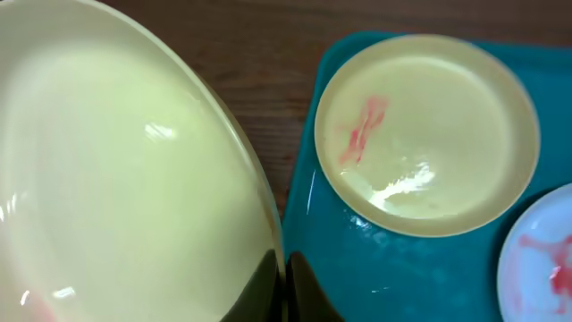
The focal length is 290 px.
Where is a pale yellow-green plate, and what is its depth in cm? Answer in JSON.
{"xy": [427, 132], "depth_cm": 27.4}
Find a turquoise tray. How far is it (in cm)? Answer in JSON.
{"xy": [396, 277], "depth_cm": 25.3}
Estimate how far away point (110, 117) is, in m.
0.118
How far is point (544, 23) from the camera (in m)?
0.281
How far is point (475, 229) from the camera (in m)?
0.249
